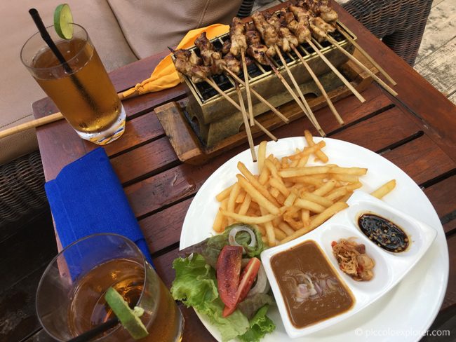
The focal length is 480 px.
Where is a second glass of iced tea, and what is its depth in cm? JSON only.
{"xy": [76, 84], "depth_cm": 55.8}
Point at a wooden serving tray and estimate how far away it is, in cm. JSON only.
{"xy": [268, 119], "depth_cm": 63.4}
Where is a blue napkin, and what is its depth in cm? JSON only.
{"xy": [91, 202], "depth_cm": 56.4}
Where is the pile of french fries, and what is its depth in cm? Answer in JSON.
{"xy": [290, 193], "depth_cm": 53.6}
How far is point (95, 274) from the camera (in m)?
0.459
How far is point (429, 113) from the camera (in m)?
0.613
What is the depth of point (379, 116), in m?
0.624
